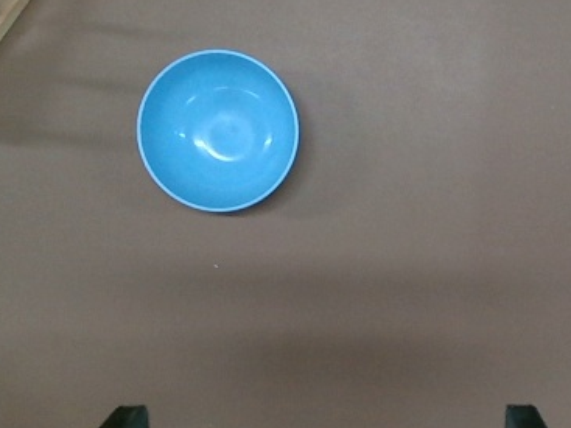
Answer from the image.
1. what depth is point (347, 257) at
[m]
Roughly 0.563 meters from the viewpoint.
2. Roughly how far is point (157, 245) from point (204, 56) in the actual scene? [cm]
I get 18.2 centimeters.
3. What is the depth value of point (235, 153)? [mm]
Maybe 552 millimeters.
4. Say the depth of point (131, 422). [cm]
It's about 14.7 centimeters away.
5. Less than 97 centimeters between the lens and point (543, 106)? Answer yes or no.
Yes
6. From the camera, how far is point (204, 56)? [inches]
About 20.1 inches from the camera.
